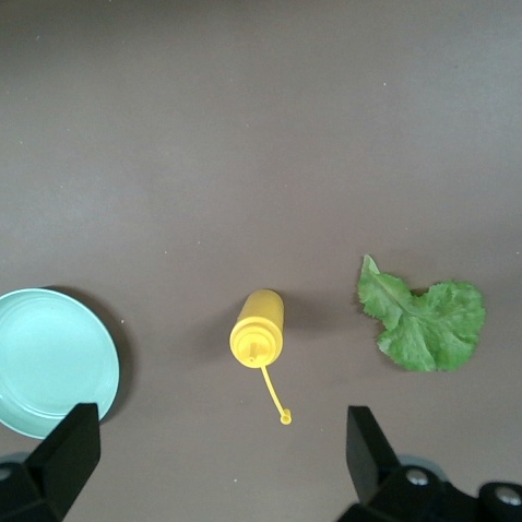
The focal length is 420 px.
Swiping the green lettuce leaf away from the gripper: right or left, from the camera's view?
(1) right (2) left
1

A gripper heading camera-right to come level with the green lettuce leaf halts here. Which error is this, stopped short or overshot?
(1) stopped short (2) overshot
1

